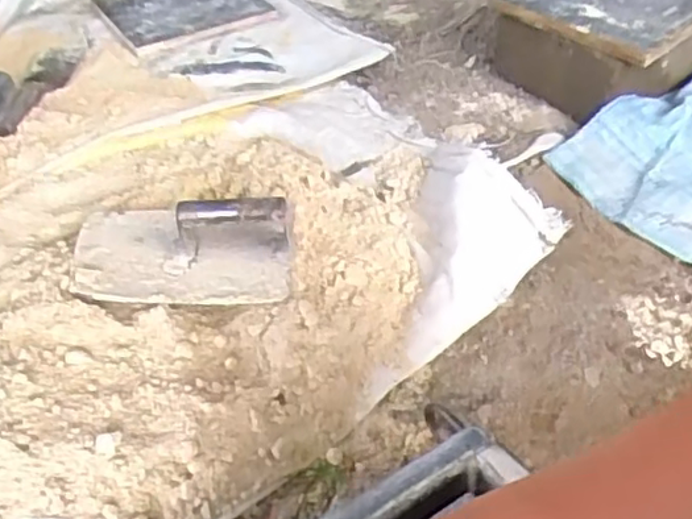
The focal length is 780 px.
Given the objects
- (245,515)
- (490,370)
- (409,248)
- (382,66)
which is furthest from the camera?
(382,66)

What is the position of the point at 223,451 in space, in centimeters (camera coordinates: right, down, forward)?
(-10.2, 15.9, 64.8)

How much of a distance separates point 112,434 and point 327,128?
0.504 metres

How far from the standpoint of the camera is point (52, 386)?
69.6 centimetres

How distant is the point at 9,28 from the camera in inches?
49.01

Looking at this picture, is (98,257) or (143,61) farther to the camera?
(143,61)

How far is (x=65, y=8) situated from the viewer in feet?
4.112

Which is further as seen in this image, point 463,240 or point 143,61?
point 143,61

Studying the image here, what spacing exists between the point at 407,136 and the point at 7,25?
2.311 feet

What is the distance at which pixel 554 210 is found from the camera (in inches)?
35.40

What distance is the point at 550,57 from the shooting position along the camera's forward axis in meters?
1.011

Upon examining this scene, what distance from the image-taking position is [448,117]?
41.05 inches

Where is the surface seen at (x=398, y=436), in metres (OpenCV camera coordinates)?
(0.045, 0.152, 0.673)

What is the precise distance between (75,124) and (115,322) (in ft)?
1.187

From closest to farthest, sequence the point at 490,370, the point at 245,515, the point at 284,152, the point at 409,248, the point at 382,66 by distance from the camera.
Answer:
1. the point at 245,515
2. the point at 490,370
3. the point at 409,248
4. the point at 284,152
5. the point at 382,66

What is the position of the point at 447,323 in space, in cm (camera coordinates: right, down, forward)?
(9.9, 6.2, 76.8)

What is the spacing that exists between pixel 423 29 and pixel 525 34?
24.6cm

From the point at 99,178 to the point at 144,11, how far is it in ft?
1.485

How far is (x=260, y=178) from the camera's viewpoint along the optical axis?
885mm

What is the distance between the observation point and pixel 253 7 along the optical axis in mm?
1236

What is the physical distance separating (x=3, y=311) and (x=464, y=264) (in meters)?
0.454

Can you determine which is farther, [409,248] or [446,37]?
[446,37]

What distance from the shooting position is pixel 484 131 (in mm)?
1020
